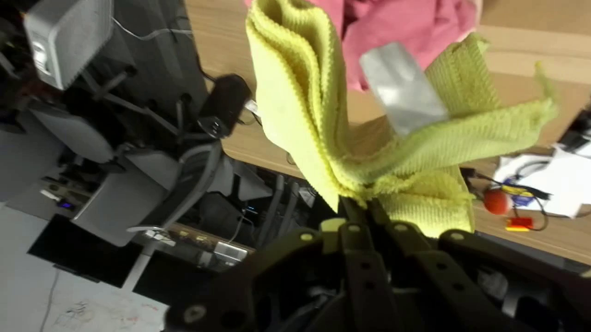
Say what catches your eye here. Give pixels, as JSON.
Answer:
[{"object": "pale tag", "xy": [401, 87]}]

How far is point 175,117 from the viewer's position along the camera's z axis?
9.141 ft

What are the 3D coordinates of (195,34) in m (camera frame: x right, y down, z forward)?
(-0.287, -0.379, 0.958)

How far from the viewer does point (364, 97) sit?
570 millimetres

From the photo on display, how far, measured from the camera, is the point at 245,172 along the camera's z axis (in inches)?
79.69

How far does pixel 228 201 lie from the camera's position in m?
1.92

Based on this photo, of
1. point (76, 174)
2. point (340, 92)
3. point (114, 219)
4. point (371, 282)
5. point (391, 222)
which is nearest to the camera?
point (371, 282)

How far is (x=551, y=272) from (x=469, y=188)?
3.676ft

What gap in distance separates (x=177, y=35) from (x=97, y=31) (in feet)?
1.47

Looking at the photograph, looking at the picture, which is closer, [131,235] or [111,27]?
[111,27]

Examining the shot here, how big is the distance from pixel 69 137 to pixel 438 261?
8.784 ft

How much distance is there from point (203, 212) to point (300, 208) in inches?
37.06

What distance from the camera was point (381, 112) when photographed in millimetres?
584

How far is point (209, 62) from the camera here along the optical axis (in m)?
1.04

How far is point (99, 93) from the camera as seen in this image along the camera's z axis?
249.2 cm

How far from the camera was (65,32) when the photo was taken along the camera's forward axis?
5.237 ft

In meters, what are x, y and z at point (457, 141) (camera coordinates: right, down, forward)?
(0.069, -0.011, 0.145)

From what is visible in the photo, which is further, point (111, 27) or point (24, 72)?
point (24, 72)
